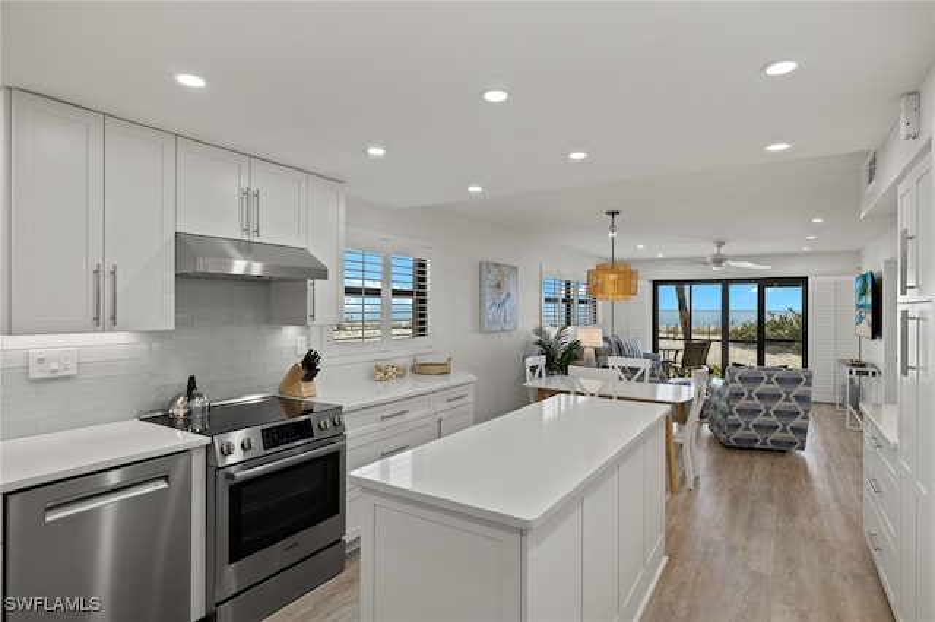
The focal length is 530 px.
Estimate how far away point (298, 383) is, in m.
3.303
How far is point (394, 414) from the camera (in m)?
3.489
